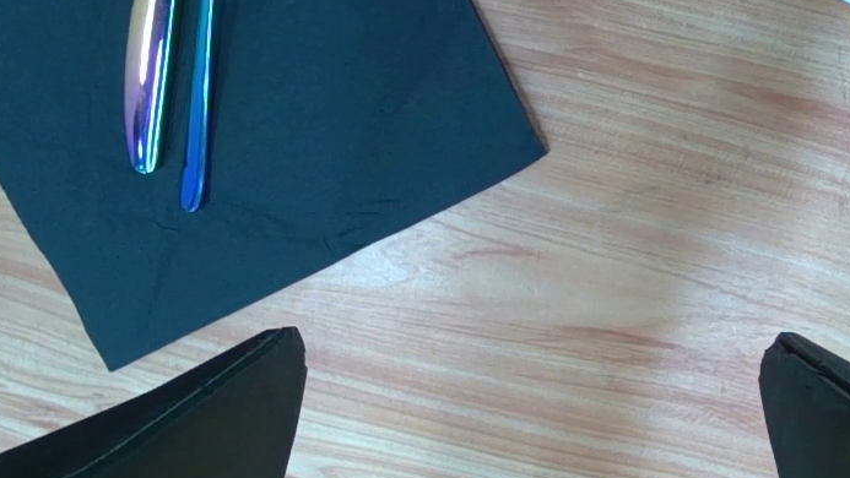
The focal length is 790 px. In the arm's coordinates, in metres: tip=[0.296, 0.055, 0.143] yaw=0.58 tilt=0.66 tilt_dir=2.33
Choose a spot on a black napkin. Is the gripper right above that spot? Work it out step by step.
Black napkin: pixel (369, 110)
Going straight down, the gripper lands at: (584, 220)
Error right in the picture ≈ -0.075 m
Error up in the picture ≈ 0.037 m
Picture right, in the arm's axes = (cos(yaw), sin(yaw)) = (cos(0.58), sin(0.58)) = (0.836, 0.548)
Picture up, in the arm's axes = (-sin(yaw), cos(yaw)) = (-0.548, 0.836)
Move = error right × picture right + error up × picture up = -0.075 × (0.836, 0.548) + 0.037 × (-0.548, 0.836) = (-0.083, -0.010) m
Goal = tip + move = (0.296, 0.055) + (-0.083, -0.010) = (0.213, 0.045) m
Length of the move = √((-0.083)² + (-0.010)²) = 0.084 m
Lined up (within 0.02 m)? 0.084 ≥ 0.02, so no
